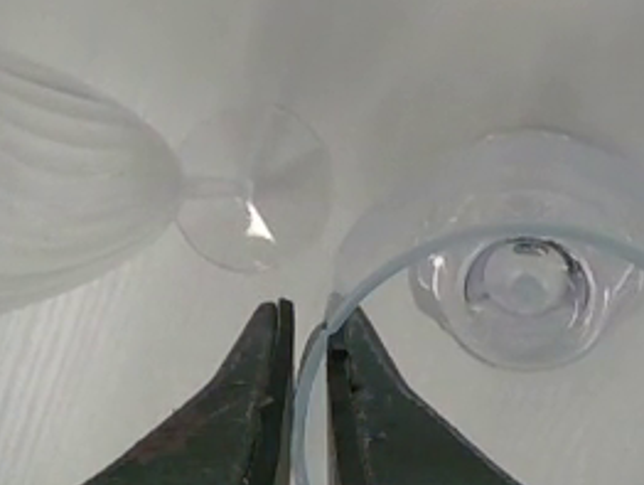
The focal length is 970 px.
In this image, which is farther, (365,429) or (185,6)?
(185,6)

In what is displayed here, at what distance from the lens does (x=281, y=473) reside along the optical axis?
0.279 feet

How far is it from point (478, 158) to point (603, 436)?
3.91 inches

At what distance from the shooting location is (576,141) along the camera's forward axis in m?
0.309

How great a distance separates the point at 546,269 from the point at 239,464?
0.242 m

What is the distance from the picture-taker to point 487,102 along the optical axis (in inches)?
12.42

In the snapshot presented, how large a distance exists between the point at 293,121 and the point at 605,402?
139 millimetres

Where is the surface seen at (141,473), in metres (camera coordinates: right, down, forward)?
(-0.016, 0.020, 0.084)

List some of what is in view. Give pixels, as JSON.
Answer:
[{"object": "wine glass", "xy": [527, 284]}]

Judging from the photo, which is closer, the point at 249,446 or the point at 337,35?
the point at 249,446

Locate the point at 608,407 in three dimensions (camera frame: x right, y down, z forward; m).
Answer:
(0.093, 0.053, 0.315)

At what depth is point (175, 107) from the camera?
342 millimetres

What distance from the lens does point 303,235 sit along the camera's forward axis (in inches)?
13.13

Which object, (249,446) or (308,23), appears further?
(308,23)

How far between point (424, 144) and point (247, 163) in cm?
6.2

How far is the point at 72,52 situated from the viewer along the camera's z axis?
350 millimetres

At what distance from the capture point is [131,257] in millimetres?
349

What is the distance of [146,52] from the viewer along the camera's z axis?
343mm
